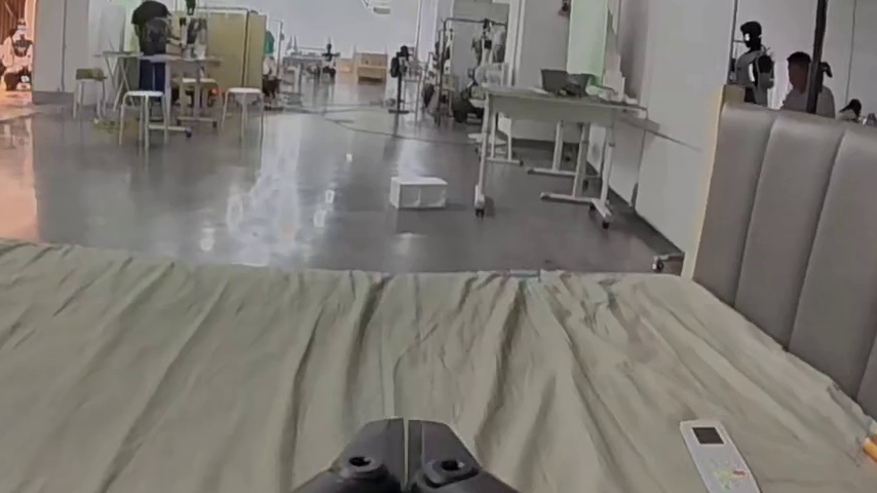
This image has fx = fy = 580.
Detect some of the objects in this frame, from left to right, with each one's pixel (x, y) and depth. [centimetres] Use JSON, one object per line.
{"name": "white box", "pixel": [405, 192], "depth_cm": 335.0}
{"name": "white table", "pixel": [584, 112], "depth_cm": 337.3}

